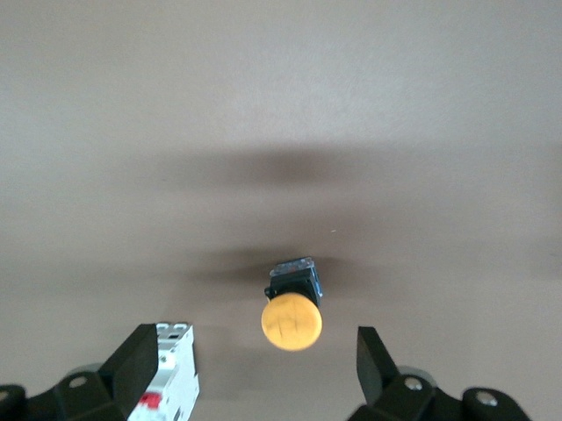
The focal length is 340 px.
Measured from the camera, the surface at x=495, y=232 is 271 millimetres away.
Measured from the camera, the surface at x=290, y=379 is 314 millimetres away.
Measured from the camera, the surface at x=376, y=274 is 286 millimetres away.
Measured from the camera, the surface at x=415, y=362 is 300 millimetres away.
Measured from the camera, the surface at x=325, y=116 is 262 millimetres away.
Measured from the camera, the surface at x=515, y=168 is 259 millimetres away.
